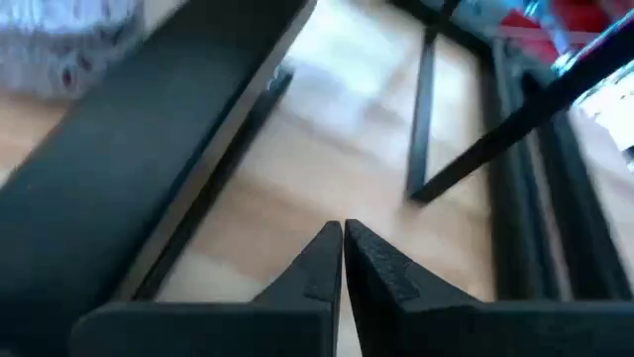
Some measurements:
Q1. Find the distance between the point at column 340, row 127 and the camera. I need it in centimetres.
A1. 19.4 cm

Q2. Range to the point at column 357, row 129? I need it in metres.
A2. 0.199 m

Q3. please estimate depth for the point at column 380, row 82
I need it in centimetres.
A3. 23.7 cm

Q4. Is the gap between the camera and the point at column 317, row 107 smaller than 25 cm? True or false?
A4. True

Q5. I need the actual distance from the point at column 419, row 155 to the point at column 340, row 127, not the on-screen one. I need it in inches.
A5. 2.1 in

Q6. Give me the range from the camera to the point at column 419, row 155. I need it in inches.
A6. 8.1 in

